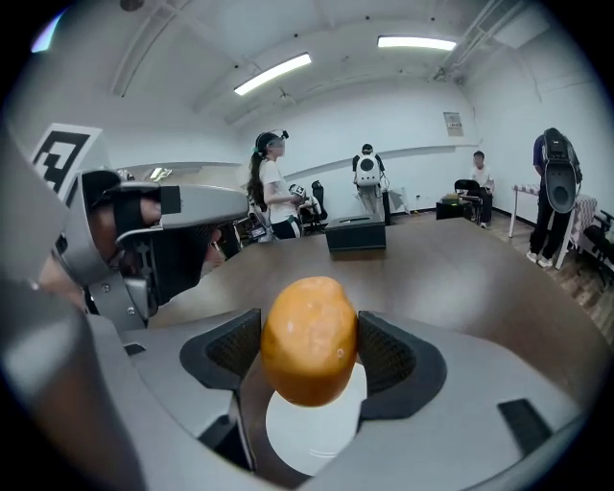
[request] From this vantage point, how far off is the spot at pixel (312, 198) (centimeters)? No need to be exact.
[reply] 313 centimeters
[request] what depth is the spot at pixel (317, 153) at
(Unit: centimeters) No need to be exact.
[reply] 330 centimeters
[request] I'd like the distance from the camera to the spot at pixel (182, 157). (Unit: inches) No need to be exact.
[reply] 82 inches
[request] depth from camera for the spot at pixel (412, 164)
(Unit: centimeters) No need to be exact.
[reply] 275 centimeters
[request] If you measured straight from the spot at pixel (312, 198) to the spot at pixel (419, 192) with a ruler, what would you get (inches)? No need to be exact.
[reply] 103 inches
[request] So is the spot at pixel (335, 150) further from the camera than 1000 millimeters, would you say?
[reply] yes
